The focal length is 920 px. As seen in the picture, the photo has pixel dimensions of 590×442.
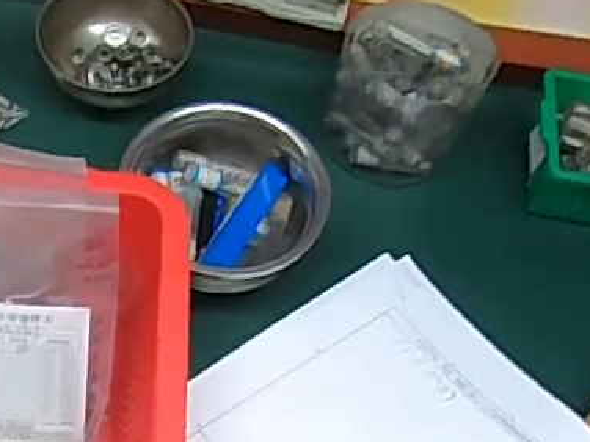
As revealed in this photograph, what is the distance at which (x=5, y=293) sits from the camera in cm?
47.2

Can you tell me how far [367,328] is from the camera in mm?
591

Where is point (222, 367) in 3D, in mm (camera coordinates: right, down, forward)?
(-45, 91, 567)

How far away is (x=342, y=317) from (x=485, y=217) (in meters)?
0.235

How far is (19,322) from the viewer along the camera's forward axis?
46.9 centimetres

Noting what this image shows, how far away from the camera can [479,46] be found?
2.043 feet

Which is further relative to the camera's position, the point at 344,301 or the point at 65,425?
the point at 344,301

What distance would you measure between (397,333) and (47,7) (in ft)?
1.059

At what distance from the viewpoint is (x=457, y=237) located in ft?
2.610

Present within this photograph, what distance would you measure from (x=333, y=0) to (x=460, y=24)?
0.094 m

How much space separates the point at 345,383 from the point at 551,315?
0.287 m

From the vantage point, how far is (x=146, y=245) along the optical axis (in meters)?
0.501

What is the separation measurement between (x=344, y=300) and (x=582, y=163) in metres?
0.178

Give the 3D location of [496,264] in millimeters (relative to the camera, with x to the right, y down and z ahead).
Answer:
(164, 36, 790)

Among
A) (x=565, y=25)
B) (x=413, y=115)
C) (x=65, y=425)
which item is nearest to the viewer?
(x=65, y=425)

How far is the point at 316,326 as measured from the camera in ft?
1.928

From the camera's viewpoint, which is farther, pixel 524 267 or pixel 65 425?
pixel 524 267

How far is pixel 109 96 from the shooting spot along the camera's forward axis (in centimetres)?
62.3

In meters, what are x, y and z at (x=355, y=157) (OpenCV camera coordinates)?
(0.041, -0.044, 0.650)

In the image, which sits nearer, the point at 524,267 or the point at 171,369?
the point at 171,369

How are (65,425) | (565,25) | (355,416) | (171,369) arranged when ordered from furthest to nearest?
(565,25), (355,416), (65,425), (171,369)

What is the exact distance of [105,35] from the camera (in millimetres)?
654

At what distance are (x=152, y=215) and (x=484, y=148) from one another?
35.1cm
